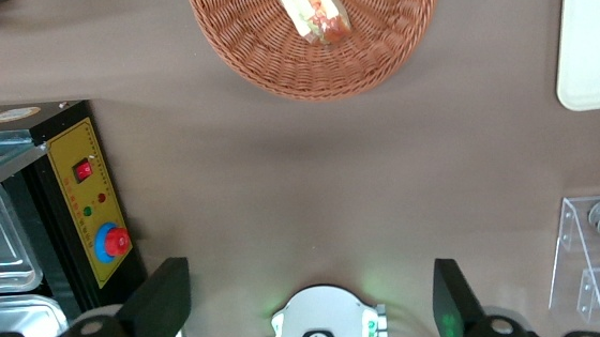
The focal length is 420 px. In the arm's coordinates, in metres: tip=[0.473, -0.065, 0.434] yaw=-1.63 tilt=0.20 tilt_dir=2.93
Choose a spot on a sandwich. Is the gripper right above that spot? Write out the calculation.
Sandwich: pixel (317, 14)
Going straight down, the gripper lands at: (343, 59)
Gap right in the picture ≈ -0.023 m
Gap up in the picture ≈ 0.068 m
Picture right, in the arm's axes = (cos(yaw), sin(yaw)) = (cos(-1.63), sin(-1.63)) = (-0.059, -0.998)
Picture up, in the arm's axes = (-sin(yaw), cos(yaw)) = (0.998, -0.059)
Move = gap right × picture right + gap up × picture up = -0.023 × (-0.059, -0.998) + 0.068 × (0.998, -0.059) = (0.069, 0.019) m
New position = tip + move = (0.473, -0.065) + (0.069, 0.019) = (0.542, -0.046) m
Length of the move = √(0.069² + 0.019²) = 0.072 m
Lined up (within 0.02 m)? 0.072 ≥ 0.02, so no
